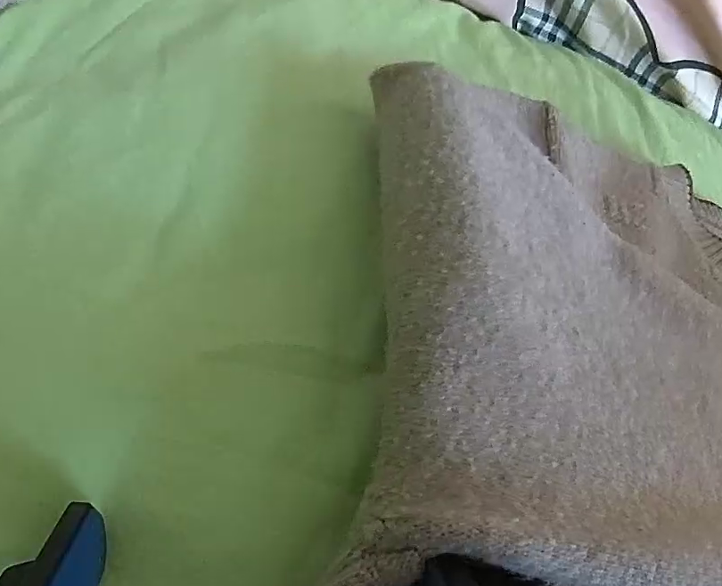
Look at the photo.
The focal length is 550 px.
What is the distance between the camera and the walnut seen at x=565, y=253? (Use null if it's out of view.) null
